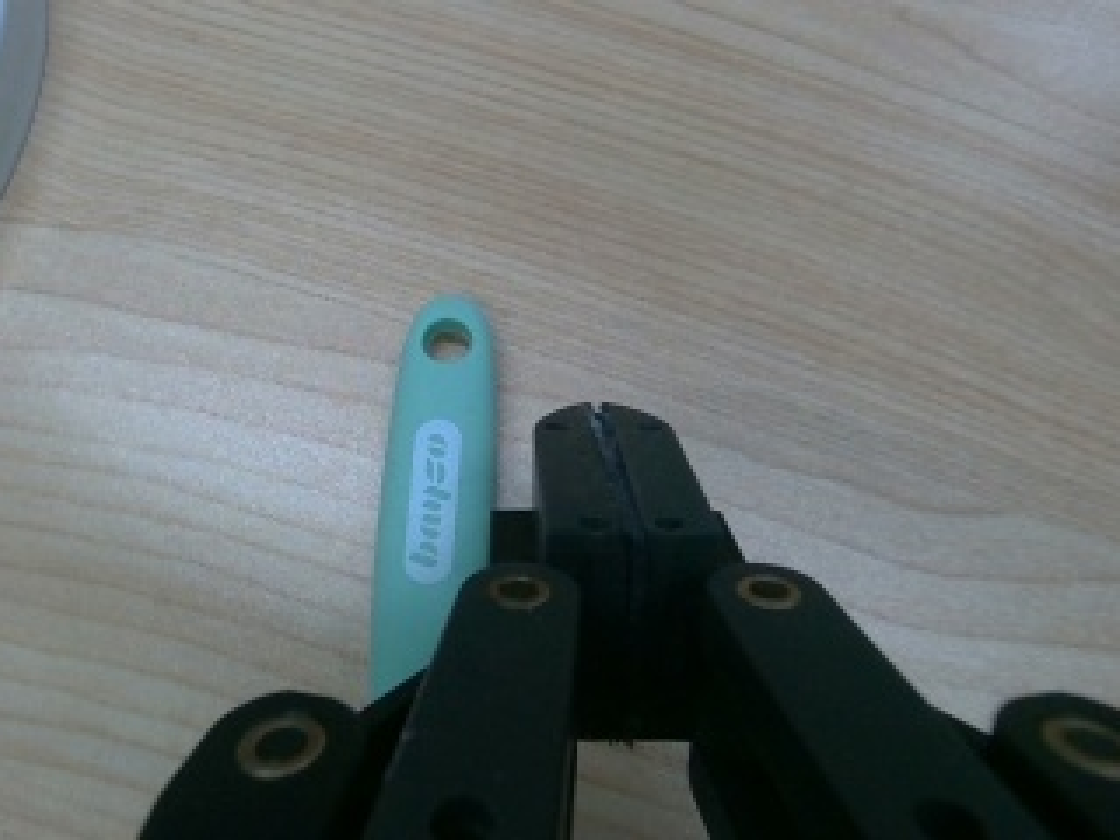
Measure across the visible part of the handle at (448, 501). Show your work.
Actual size ≈ 1.6 cm
Opposite edges: (384, 495), (492, 506)
Size in pixels = √((492 − 384)² + (506 − 495)²) = 109 px
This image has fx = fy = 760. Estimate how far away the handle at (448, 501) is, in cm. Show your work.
Depth = focal length × actual size / size in pixels = 760 × 1.6 / 109 = 11.2 cm
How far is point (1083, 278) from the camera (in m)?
0.132
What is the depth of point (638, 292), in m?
0.132
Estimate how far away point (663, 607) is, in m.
0.076
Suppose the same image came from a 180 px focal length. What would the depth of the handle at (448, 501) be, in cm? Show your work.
Depth = focal length × actual size / size in pixels = 180 × 1.6 / 109 = 2.6 cm
